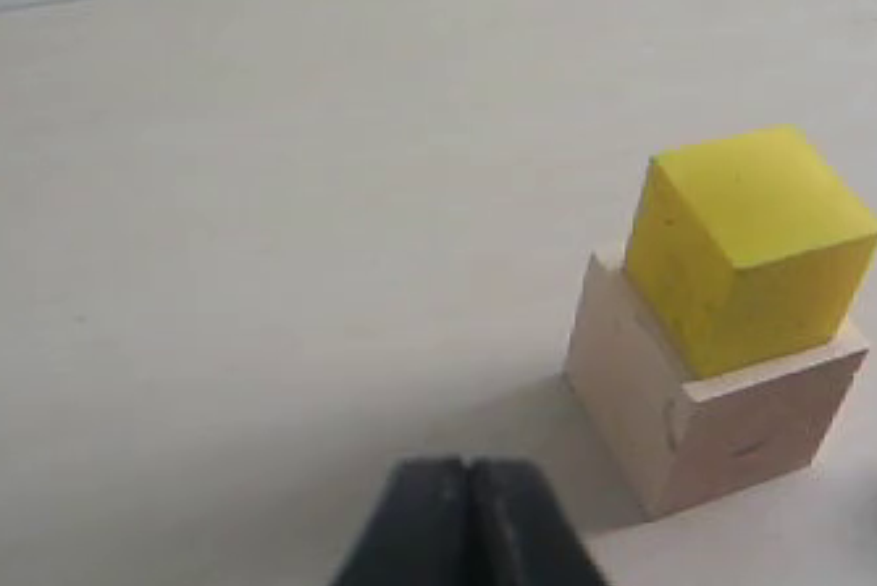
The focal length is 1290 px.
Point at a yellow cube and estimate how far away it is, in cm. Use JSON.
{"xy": [752, 243], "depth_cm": 43.3}
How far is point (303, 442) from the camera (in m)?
0.525
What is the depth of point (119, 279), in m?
0.577
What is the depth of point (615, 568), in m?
0.499
